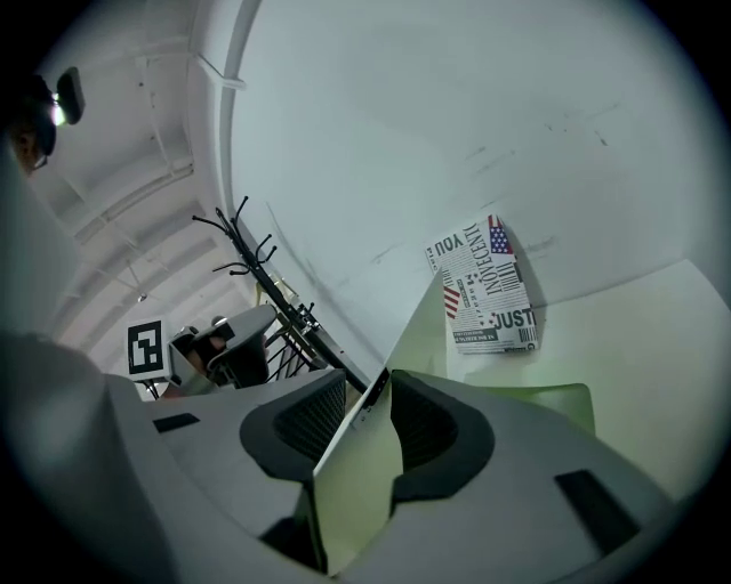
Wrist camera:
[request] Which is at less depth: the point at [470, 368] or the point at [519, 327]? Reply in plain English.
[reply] The point at [519, 327] sits closer.
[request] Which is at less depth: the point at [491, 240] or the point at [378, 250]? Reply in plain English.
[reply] The point at [491, 240] sits closer.
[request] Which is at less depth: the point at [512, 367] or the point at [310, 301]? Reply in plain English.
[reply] The point at [512, 367] sits closer.
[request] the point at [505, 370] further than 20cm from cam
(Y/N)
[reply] Y
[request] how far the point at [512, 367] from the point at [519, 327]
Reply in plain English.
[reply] That's roughly 7.5cm.
